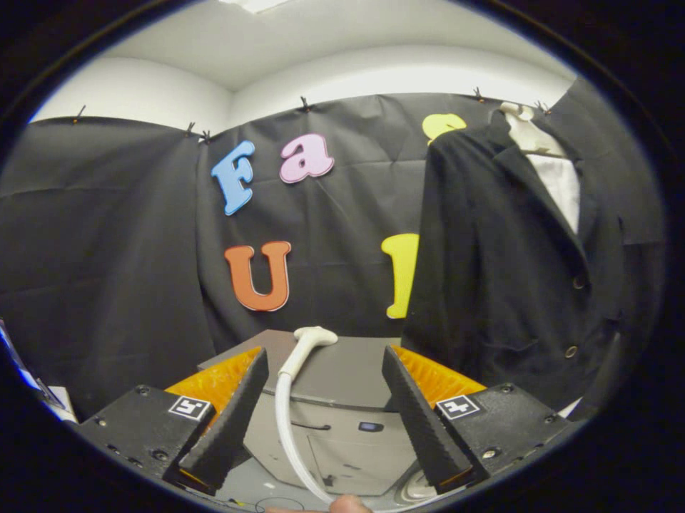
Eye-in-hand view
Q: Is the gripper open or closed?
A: It is open.
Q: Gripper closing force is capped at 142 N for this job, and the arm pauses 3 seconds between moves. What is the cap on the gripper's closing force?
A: 142 N
Q: I'd like to know how much farther pixel (205, 230) is than the dark jacket at (508, 271) from where the camera is. (Unit: millimeters) Write numbers in words.
A: five hundred eighty-two millimetres
Q: Camera-wise, pixel (281, 256) or pixel (519, 309), which is closer?
A: pixel (519, 309)
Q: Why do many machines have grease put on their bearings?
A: Grease reduces friction and wear between the moving parts.
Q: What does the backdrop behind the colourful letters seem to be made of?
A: It looks like black fabric hung up with clips.
Q: How much more distant from the viewpoint is pixel (362, 94) than the spot at (337, 370) (millimeters)? Write numbers in words.
A: three hundred twenty-eight millimetres
Q: What's the z-distance of pixel (254, 182) from the camera (millimeters)? Write numbers in words.
A: eight hundred three millimetres
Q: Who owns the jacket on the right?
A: Can't tell from the photo.
